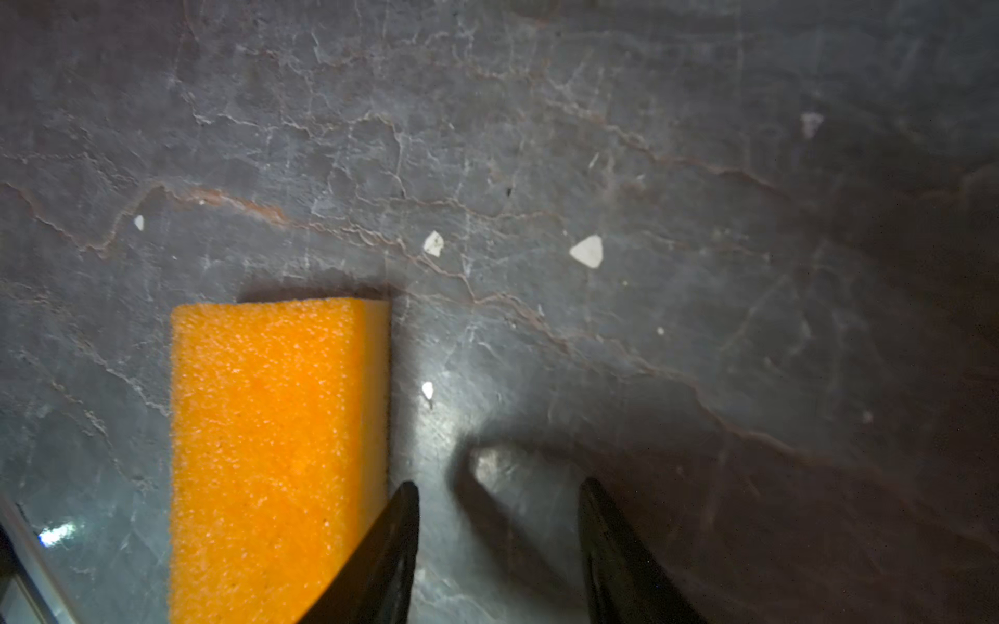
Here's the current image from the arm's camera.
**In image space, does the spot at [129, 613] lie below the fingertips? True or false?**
True

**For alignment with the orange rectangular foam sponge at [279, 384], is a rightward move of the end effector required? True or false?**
False

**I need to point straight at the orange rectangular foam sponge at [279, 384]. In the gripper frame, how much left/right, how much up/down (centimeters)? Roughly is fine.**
6 centimeters to the left / 2 centimeters up

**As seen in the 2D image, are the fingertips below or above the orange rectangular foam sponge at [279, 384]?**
Below

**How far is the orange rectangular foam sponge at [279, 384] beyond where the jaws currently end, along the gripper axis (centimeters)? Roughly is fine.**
Approximately 2 centimeters

